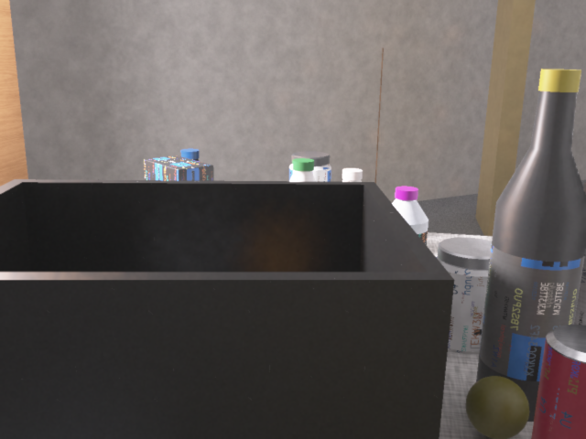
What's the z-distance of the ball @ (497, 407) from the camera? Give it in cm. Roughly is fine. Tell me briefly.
Roughly 48 centimetres.

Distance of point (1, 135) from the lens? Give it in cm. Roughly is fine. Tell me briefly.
I'd estimate 110 centimetres.

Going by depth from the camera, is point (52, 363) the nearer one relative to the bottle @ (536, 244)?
yes

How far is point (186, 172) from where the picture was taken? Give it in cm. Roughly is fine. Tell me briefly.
I'd say 82 centimetres.

